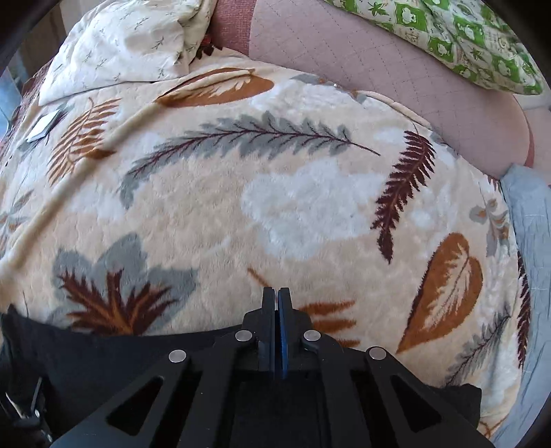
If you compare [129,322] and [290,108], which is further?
[290,108]

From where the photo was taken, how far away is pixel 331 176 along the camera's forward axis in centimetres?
18.1

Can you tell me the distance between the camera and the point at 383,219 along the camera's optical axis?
17.3 centimetres

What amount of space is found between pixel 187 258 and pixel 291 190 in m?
0.099

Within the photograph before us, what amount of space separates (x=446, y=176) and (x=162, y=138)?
0.358 meters

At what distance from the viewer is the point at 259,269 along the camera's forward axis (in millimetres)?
148

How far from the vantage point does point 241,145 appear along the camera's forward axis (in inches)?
7.12

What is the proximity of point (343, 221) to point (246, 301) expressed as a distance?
0.326 ft

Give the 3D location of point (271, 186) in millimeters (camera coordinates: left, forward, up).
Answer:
(1, 170, 42)

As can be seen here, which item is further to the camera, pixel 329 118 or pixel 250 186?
pixel 329 118

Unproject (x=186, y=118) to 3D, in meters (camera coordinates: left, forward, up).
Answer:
(0.093, 0.188, 0.129)

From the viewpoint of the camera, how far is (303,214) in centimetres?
16.6

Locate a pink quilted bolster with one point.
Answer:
(362,58)

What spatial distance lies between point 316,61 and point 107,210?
346 millimetres

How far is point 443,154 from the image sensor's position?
0.232 metres

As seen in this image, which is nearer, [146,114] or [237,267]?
[237,267]

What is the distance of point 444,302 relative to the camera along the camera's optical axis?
156mm

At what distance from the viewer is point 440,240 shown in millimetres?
176
